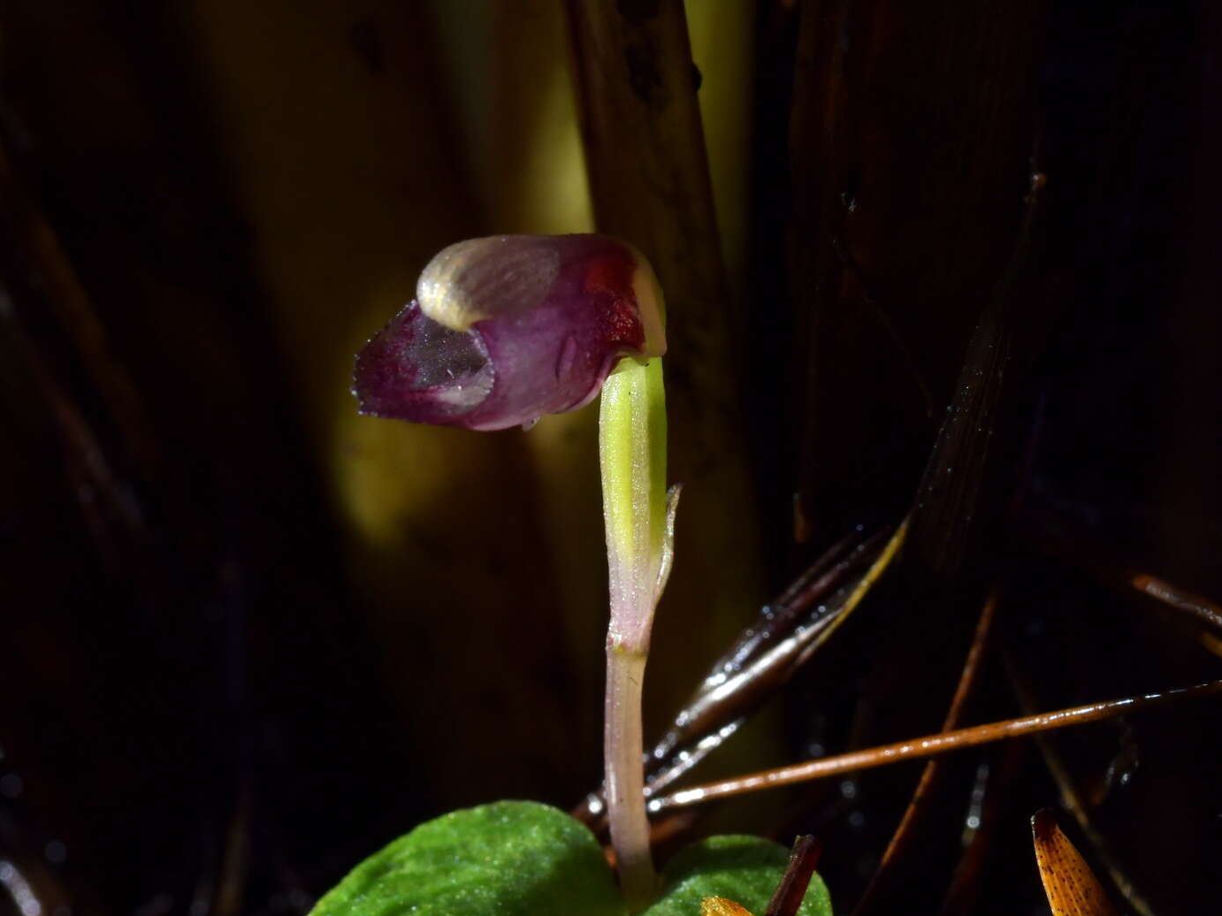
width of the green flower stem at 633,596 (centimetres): 0.2
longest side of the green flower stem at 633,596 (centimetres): 2.3
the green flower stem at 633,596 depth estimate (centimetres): 6.7
